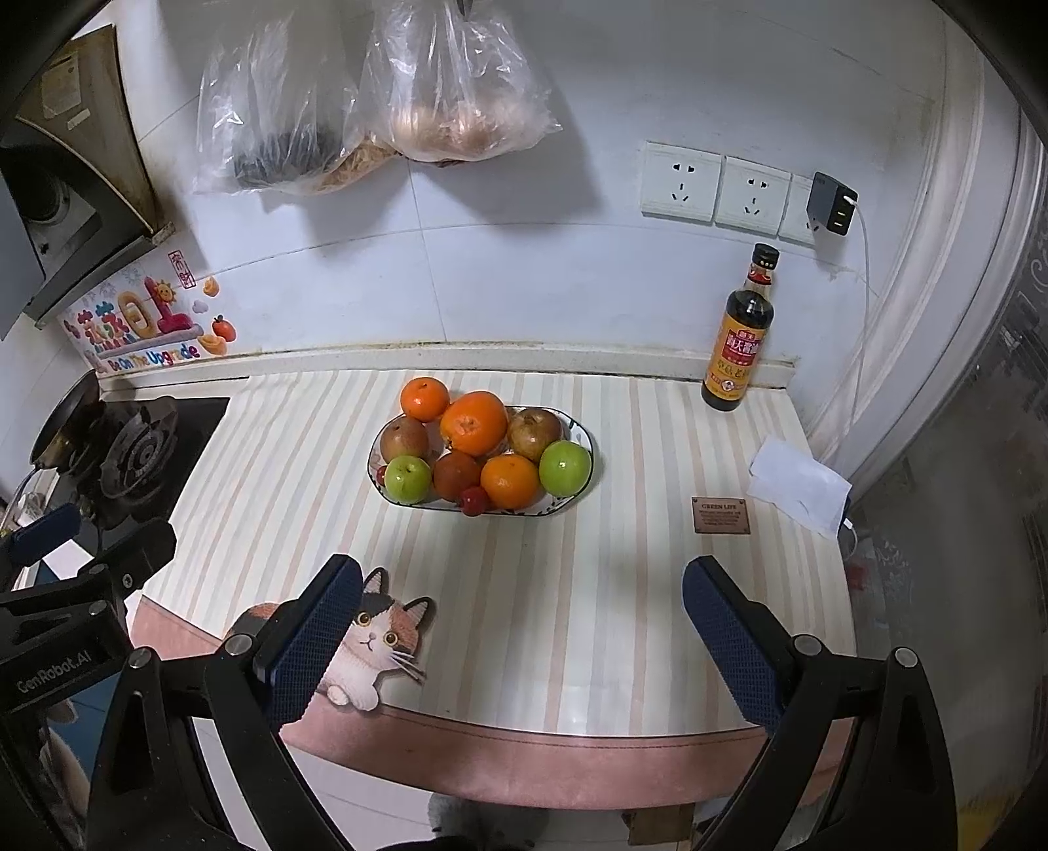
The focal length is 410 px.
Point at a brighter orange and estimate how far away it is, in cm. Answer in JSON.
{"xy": [507, 476], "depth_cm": 42.5}
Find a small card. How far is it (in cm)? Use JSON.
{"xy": [714, 515], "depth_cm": 43.9}
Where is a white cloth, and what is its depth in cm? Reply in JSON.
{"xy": [787, 480], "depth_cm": 43.5}
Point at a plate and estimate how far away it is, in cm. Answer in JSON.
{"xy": [547, 503], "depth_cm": 45.0}
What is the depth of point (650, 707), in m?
0.318
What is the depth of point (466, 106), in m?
0.242
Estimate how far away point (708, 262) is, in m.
0.432
